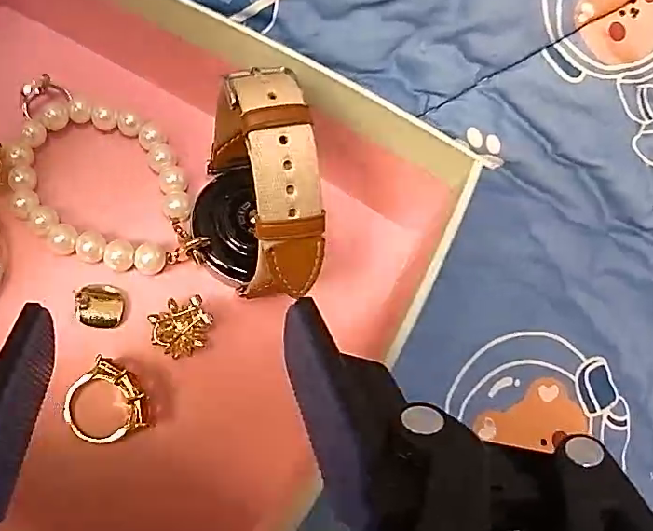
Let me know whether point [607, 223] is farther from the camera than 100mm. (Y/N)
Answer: Y
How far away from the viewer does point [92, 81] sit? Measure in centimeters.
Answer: Approximately 19.2cm
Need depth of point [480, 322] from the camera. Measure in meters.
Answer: Approximately 0.190m
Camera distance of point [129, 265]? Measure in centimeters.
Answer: Approximately 16.7cm
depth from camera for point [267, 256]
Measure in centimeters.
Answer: Approximately 14.1cm
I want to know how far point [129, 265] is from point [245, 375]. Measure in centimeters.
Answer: Approximately 4.9cm
